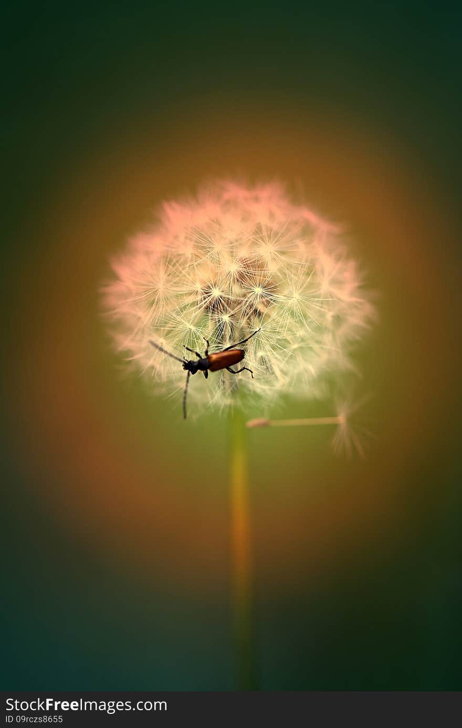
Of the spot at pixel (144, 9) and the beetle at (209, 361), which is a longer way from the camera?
the spot at pixel (144, 9)

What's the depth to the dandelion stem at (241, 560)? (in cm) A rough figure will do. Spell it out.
nine centimetres

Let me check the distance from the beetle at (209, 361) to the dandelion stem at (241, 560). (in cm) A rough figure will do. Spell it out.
four centimetres

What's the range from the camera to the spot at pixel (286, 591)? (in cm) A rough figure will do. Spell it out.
ten centimetres

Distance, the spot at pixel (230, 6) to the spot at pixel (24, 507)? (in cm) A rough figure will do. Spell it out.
eleven centimetres

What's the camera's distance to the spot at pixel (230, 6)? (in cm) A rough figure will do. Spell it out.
ten centimetres

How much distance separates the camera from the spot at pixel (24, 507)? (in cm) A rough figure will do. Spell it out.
eleven centimetres

